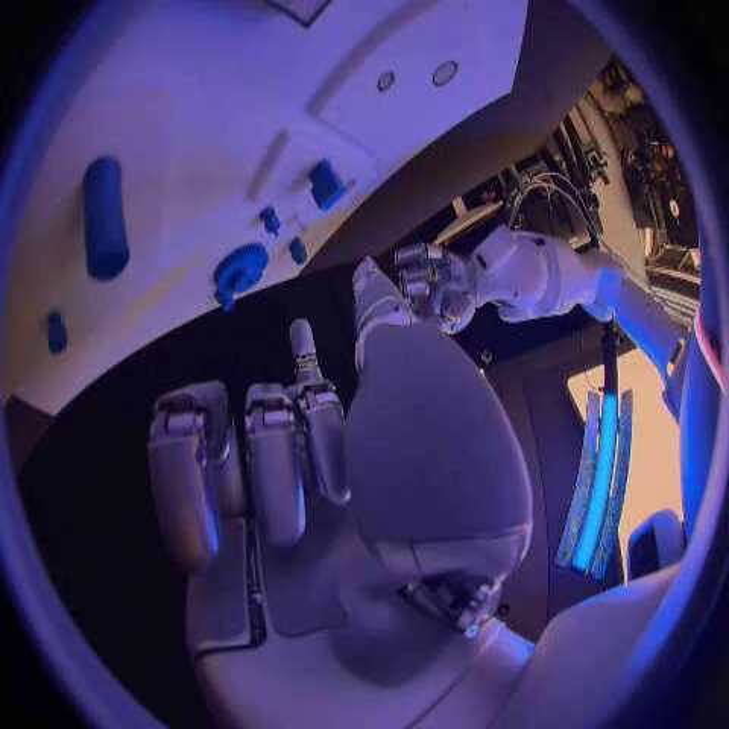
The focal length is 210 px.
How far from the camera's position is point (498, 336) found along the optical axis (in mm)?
2434

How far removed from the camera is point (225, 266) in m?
0.16

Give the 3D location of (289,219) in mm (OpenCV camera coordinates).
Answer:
(-70, -116, 178)

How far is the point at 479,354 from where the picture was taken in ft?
8.57

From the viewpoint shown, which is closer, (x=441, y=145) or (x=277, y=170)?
(x=277, y=170)

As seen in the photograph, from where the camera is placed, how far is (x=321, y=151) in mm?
111

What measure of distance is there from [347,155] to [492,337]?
3.00 m

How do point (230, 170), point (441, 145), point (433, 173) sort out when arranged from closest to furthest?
point (230, 170)
point (441, 145)
point (433, 173)

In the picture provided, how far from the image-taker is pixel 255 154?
86mm

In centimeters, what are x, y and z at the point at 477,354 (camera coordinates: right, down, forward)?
(167.6, -11.3, 261.7)

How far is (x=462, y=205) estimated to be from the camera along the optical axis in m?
1.19

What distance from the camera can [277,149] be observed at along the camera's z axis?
0.09 metres

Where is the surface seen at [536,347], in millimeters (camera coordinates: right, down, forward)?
(2508, -199, 2243)

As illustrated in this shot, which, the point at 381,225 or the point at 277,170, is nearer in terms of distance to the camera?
the point at 277,170

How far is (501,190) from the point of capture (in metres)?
1.04

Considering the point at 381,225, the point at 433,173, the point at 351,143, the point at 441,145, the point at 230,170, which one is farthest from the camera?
the point at 381,225

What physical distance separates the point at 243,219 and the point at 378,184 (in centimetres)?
16.1

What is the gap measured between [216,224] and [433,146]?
231 millimetres

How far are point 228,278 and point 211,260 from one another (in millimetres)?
29

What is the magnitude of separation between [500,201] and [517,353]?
1970 millimetres

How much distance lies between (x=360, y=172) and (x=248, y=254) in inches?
4.88

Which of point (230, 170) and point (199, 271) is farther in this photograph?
point (199, 271)

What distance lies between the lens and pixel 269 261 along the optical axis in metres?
0.23
